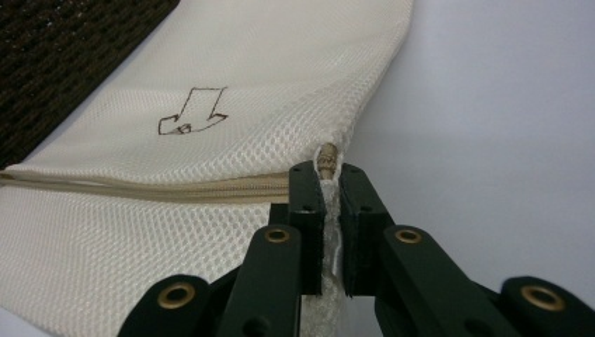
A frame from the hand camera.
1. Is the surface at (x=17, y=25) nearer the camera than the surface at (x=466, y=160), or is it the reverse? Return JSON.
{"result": "surface at (x=466, y=160)"}
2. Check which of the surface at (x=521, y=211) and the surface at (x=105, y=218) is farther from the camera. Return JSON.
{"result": "surface at (x=105, y=218)"}
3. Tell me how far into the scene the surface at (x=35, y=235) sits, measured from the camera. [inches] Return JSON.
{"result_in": 8.0}
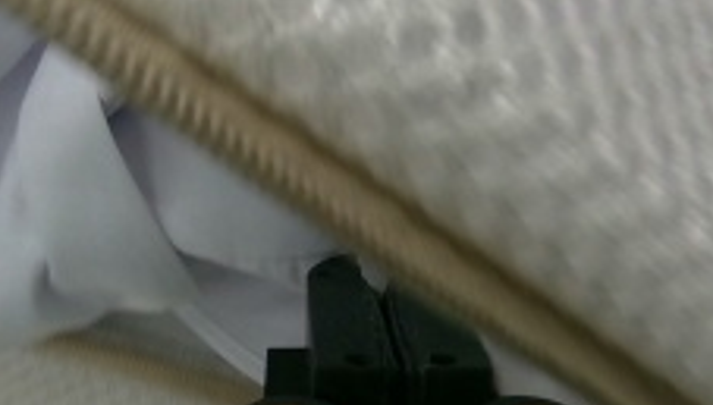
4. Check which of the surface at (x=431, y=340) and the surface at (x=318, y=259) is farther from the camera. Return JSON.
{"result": "surface at (x=318, y=259)"}
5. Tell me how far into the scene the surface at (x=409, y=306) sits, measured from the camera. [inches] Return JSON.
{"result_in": 3.6}
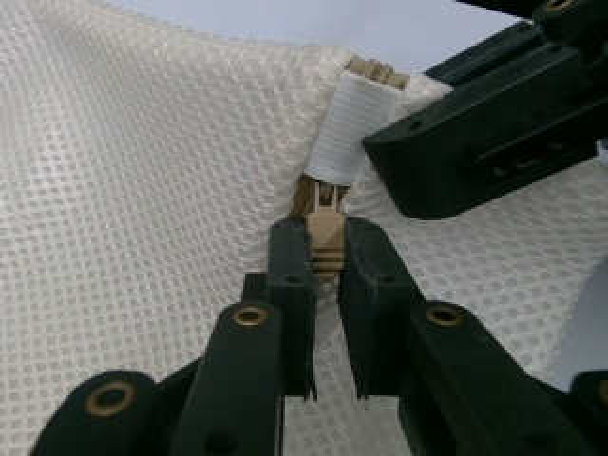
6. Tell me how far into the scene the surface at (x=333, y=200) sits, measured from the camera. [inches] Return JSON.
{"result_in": 4.1}
